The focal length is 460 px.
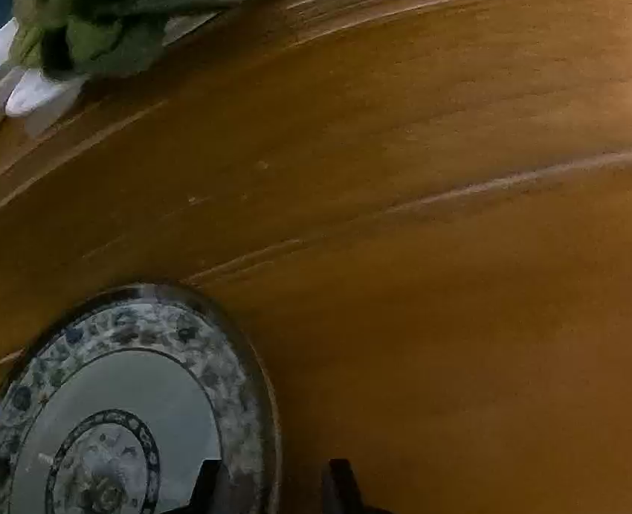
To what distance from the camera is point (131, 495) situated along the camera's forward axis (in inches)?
5.50

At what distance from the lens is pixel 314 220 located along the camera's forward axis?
18.0cm

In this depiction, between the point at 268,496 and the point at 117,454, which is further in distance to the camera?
the point at 117,454

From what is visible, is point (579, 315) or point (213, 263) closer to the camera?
point (579, 315)

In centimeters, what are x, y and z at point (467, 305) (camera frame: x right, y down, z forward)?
(5.0, 1.4, 14.6)

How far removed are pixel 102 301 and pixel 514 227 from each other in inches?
6.57

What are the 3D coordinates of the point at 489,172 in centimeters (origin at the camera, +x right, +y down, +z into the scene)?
(6.7, -3.5, 16.9)

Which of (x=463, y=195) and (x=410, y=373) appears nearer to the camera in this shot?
(x=410, y=373)

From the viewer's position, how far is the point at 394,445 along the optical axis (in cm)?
12.6

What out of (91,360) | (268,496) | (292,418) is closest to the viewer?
(268,496)

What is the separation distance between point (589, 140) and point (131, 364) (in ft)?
0.68

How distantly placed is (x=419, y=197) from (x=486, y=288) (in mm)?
45

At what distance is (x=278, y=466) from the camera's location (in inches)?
4.81

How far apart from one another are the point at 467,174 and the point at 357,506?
12.7 cm

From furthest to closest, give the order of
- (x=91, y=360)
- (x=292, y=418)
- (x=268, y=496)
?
(x=91, y=360) > (x=292, y=418) > (x=268, y=496)

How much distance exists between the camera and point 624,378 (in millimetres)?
114

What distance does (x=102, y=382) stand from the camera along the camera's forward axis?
0.17 metres

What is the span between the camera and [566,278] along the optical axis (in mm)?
140

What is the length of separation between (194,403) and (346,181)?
0.10 meters

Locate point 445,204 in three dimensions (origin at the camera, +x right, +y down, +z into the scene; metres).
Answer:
(0.050, -0.021, 0.173)

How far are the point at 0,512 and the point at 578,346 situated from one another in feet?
0.82

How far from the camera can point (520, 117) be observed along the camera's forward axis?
0.16 m

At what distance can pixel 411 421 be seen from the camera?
12.9 cm
